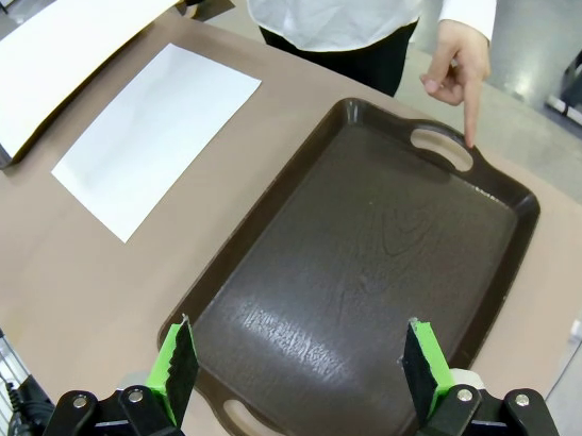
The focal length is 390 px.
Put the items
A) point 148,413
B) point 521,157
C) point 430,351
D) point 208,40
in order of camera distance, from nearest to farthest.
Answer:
1. point 148,413
2. point 430,351
3. point 208,40
4. point 521,157

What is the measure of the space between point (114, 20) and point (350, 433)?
0.546m

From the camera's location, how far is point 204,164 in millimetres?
492

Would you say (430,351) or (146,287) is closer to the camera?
(430,351)

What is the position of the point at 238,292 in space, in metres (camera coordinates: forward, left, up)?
(0.414, 0.057, -0.082)

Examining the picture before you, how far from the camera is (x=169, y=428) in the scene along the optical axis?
81 mm

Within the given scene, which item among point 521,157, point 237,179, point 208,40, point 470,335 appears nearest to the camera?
point 470,335

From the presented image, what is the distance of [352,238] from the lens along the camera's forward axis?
42.4cm

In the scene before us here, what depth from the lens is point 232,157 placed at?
491mm

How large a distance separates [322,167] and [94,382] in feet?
1.268

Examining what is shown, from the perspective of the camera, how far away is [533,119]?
1522 mm

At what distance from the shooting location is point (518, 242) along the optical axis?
387 mm

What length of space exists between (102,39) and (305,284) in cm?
37.3

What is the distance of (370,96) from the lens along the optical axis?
19.82 inches

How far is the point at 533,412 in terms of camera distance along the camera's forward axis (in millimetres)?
74

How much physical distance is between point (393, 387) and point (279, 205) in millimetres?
237

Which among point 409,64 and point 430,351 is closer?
point 430,351

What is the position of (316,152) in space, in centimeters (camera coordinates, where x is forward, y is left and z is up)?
(46.2, -3.1, 7.9)

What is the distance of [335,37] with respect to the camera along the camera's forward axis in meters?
0.641

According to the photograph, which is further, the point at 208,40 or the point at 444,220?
the point at 208,40

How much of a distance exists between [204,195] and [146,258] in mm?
109

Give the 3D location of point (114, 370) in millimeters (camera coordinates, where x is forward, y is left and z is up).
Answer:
(398, 210, -181)

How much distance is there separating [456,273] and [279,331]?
20.4cm
